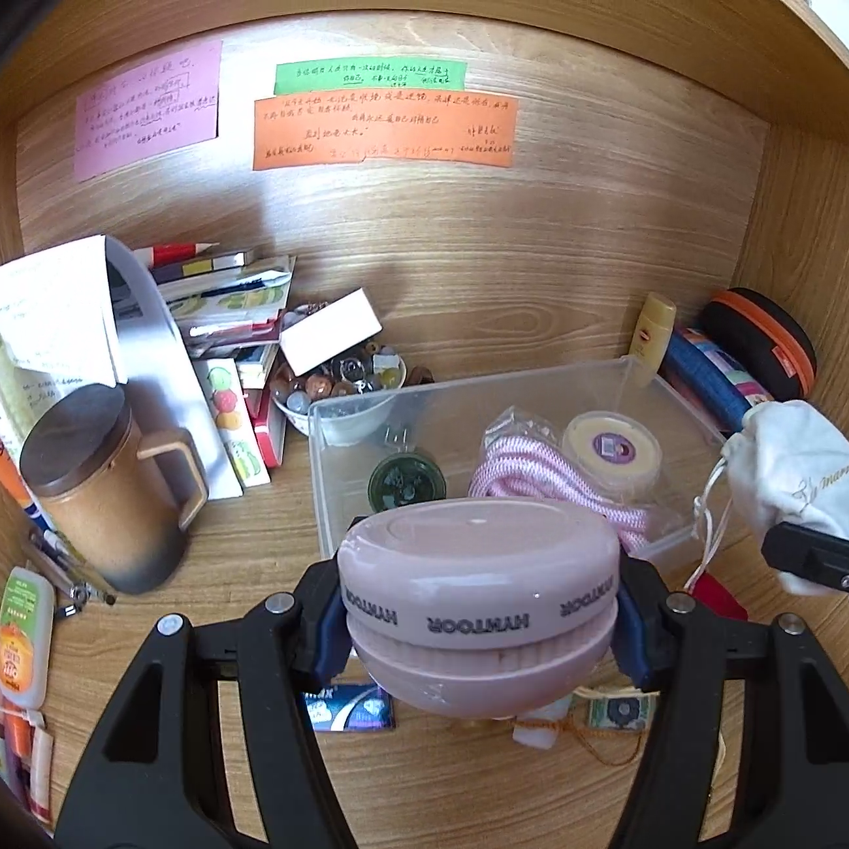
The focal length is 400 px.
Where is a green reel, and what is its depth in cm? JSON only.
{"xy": [407, 484], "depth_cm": 19.9}
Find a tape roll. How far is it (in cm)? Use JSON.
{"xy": [610, 451], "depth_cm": 23.8}
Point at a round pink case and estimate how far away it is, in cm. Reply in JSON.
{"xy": [479, 588], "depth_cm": 5.7}
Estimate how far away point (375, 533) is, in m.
0.077
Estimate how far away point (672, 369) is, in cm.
39.8
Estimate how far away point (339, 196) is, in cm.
26.2
